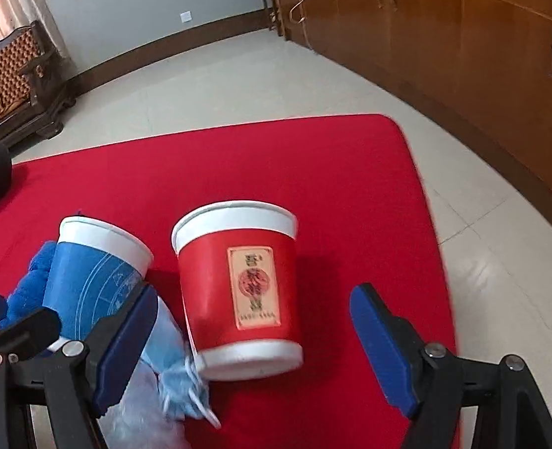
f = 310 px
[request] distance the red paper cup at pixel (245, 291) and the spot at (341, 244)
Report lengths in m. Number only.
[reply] 0.10
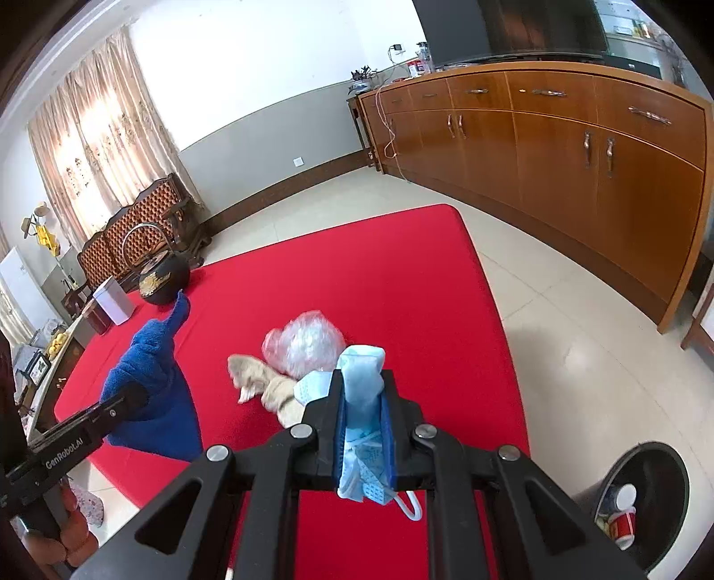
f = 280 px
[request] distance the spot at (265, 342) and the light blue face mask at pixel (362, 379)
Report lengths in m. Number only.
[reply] 0.17
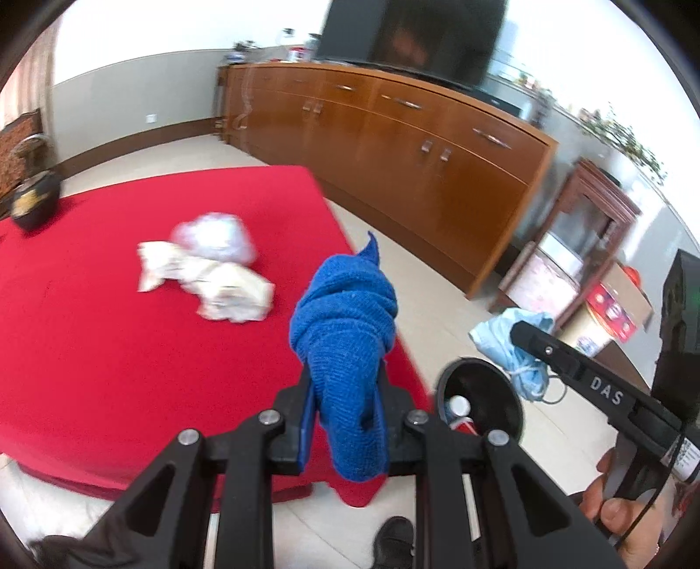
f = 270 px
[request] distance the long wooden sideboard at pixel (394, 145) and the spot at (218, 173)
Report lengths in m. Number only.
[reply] 0.85
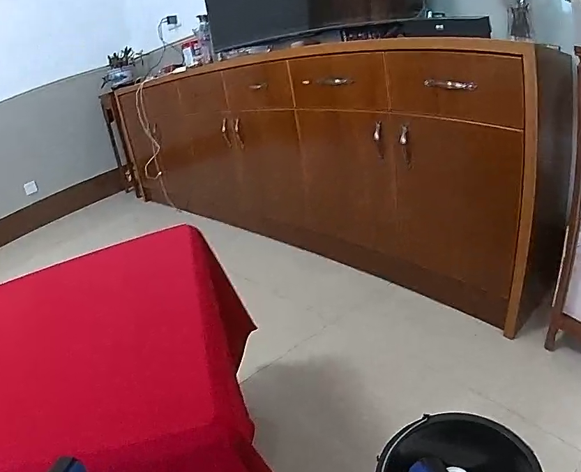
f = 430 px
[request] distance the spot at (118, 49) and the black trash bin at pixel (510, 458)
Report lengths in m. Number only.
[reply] 3.34
